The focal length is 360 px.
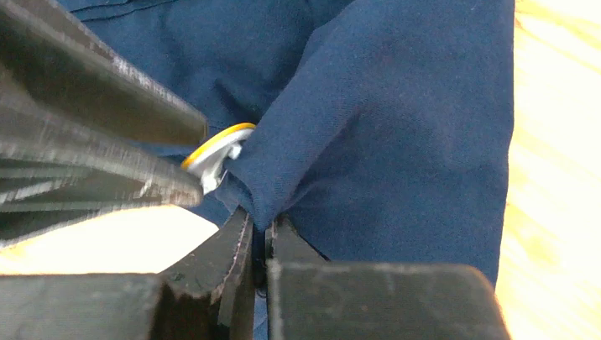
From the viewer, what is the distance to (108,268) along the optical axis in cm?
24.4

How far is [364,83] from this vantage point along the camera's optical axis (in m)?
0.134

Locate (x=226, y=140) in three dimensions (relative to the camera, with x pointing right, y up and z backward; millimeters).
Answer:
(-26, 10, -124)

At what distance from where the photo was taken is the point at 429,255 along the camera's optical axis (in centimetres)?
18.7

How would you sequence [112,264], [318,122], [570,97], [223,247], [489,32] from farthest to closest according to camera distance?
[112,264] > [570,97] > [489,32] > [318,122] > [223,247]

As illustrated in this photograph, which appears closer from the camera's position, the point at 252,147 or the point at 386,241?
the point at 252,147

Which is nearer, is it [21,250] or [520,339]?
[520,339]

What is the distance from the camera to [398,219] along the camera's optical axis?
18.2 centimetres

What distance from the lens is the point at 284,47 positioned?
21.1 centimetres

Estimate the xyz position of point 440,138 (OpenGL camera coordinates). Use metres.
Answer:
(0.064, 0.014, -0.170)

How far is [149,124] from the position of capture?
12.2cm

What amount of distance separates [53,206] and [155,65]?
142mm

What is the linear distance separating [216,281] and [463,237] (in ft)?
0.510

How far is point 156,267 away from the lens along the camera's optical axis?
23.8 centimetres

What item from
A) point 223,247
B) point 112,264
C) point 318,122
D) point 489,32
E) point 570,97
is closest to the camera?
point 223,247

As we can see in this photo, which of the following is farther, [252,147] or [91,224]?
[91,224]

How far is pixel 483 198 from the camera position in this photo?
0.621 feet

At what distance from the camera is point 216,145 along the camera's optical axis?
12.3cm

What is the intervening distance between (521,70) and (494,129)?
0.142 ft

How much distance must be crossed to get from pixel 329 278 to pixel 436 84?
5.94 inches

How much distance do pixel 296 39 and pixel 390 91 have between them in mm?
87

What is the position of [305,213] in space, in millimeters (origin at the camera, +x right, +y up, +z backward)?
(2, -20, -169)
